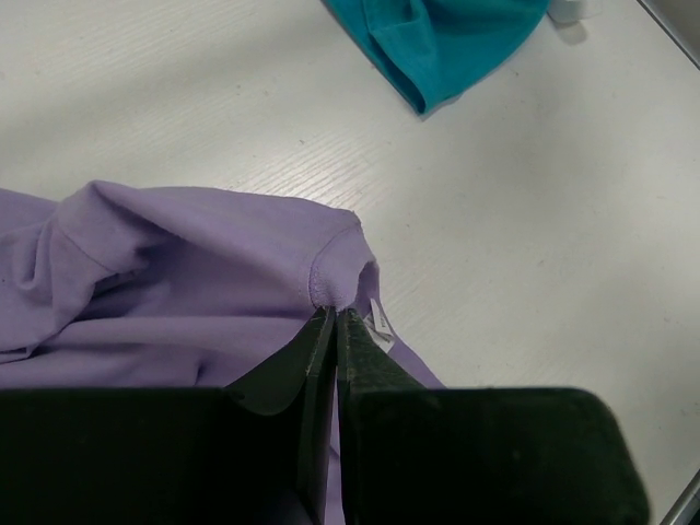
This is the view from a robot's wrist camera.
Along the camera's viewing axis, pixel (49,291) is 20.7 centimetres out.
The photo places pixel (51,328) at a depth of 20.8 centimetres.
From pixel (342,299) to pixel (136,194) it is 10.6 centimetres.
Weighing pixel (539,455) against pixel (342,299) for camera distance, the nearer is pixel (539,455).
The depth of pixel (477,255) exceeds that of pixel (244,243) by 13.6 centimetres.
